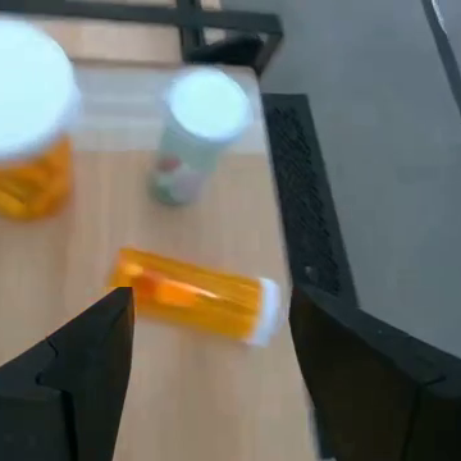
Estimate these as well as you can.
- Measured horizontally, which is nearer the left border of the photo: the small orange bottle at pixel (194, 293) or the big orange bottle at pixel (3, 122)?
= the big orange bottle
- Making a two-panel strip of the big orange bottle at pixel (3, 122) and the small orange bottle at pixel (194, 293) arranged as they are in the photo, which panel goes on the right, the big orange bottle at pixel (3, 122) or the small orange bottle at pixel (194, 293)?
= the small orange bottle
